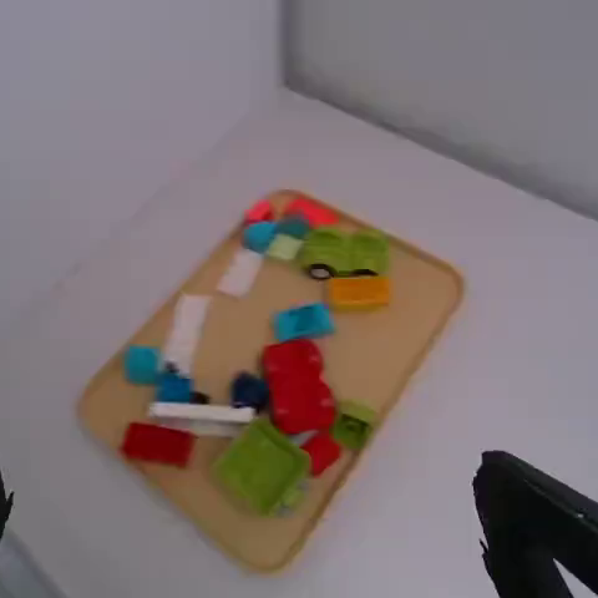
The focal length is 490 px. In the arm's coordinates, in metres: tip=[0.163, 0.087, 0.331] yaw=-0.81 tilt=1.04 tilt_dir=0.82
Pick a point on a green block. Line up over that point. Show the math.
Green block: at (263, 467)
Where the gripper would land: (280, 587)
Error right in the picture ~ -0.011 m
Error up in the picture ~ 0.092 m
Picture right, in the arm's axes = (cos(yaw), sin(yaw)) = (cos(-0.81), sin(-0.81)) = (0.689, -0.724)
Picture up, in the arm's axes = (-sin(yaw), cos(yaw)) = (0.724, 0.689)
Move = error right * picture right + error up * picture up = -0.011 * (0.689, -0.724) + 0.092 * (0.724, 0.689) = (0.059, 0.071) m
New position = tip + move = (0.163, 0.087) + (0.059, 0.071) = (0.222, 0.158) m
Distance to move = sqrt(0.059**2 + 0.071**2) = 0.092 m
Lined up before moving (within 0.02 m)? 0.092 >= 0.02, so no
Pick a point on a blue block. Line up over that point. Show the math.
Blue block: at (310, 320)
Where the gripper would land: (280, 587)
Error right in the picture ~ 0.043 m
Error up in the picture ~ 0.244 m
Picture right, in the arm's axes = (cos(yaw), sin(yaw)) = (cos(-0.81), sin(-0.81)) = (0.689, -0.724)
Picture up, in the arm's axes = (-sin(yaw), cos(yaw)) = (0.724, 0.689)
Move = error right * picture right + error up * picture up = 0.043 * (0.689, -0.724) + 0.244 * (0.724, 0.689) = (0.206, 0.137) m
New position = tip + move = (0.163, 0.087) + (0.206, 0.137) = (0.369, 0.224) m
Distance to move = sqrt(0.206**2 + 0.137**2) = 0.247 m
Lined up before moving (within 0.02 m)? 0.247 >= 0.02, so no
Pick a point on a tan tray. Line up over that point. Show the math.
Tan tray: at (376, 348)
Where the gripper would land: (280, 587)
Error right in the picture ~ 0.111 m
Error up in the picture ~ 0.218 m
Picture right, in the arm's axes = (cos(yaw), sin(yaw)) = (cos(-0.81), sin(-0.81)) = (0.689, -0.724)
Picture up, in the arm's axes = (-sin(yaw), cos(yaw)) = (0.724, 0.689)
Move = error right * picture right + error up * picture up = 0.111 * (0.689, -0.724) + 0.218 * (0.724, 0.689) = (0.234, 0.070) m
New position = tip + move = (0.163, 0.087) + (0.234, 0.070) = (0.397, 0.157) m
Distance to move = sqrt(0.234**2 + 0.070**2) = 0.244 m
Lined up before moving (within 0.02 m)? 0.244 >= 0.02, so no
